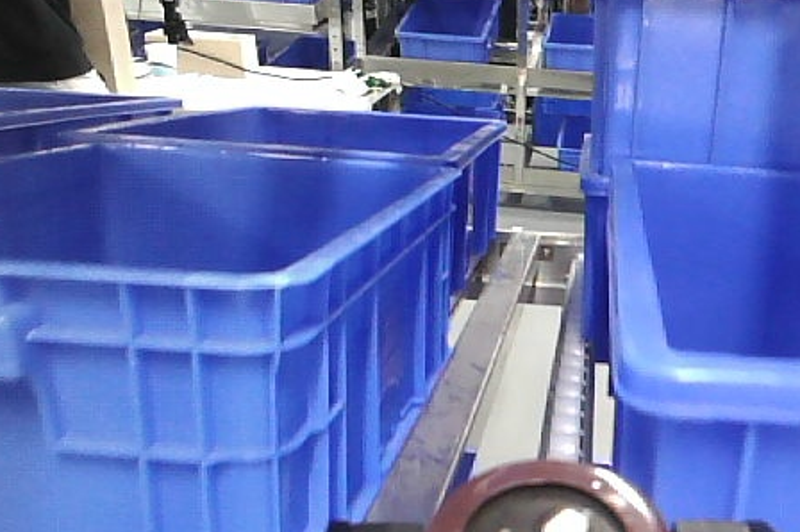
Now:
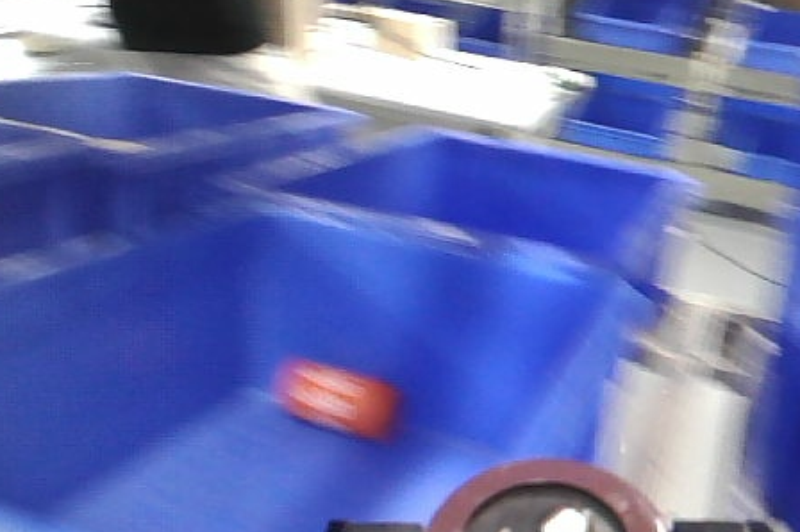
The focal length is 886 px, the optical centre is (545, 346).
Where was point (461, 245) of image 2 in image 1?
[295, 151]
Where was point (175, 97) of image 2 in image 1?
out of view
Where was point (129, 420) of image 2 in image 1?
hidden
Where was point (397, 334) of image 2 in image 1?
[247, 241]
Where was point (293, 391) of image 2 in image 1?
hidden
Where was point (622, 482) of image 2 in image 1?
on the gripper
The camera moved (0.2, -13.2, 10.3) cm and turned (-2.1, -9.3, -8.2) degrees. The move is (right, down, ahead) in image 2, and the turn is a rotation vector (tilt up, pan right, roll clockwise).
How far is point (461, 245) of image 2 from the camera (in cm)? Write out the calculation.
Same point in image 1: (295, 151)
Lens distortion: small
With the camera's turn undone = (295, 151) rotated by (2.1, 9.3, 8.2) degrees = (474, 100)
Disparity in y = 100 − 245 = -145 px
Pixels from centre = 100 − 346 = -246 px
Depth = (focal length × move down − pixels from centre × move ahead) / disparity = (886 × (-13.2) − (-246) × 10.3) / (-145) = (-11695.2 − (-2533.8)) / (-145) = -9161.4 / (-145) = 63.2 cm
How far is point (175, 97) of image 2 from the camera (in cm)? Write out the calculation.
Same point in image 1: out of view, so can't triangulate
Depth ≈ 115.1 cm
